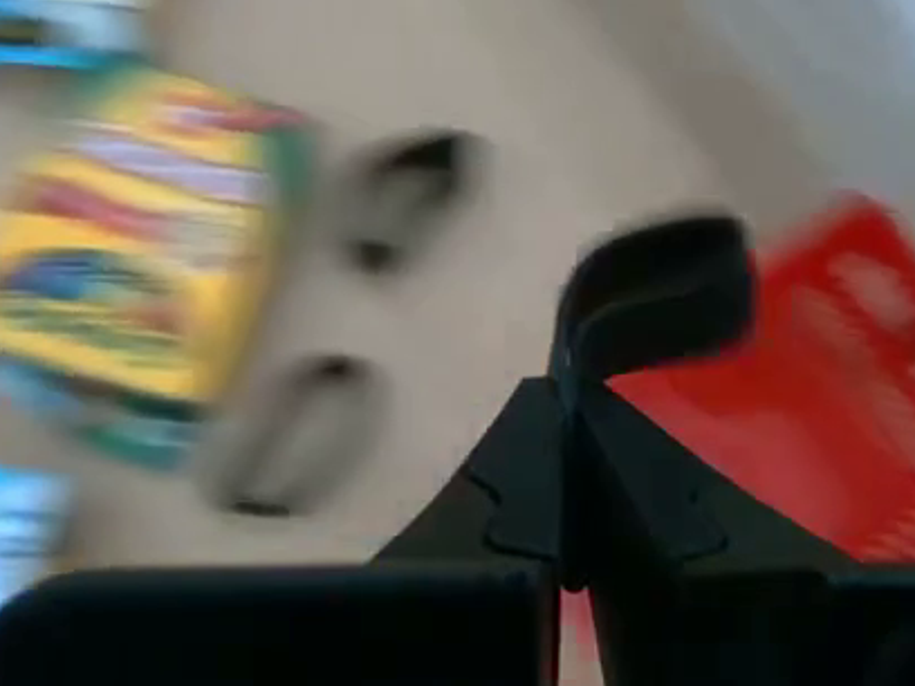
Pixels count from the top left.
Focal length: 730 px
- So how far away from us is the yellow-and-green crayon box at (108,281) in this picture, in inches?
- around 8.0 inches
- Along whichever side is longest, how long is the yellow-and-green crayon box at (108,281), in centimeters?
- around 11.1 centimeters
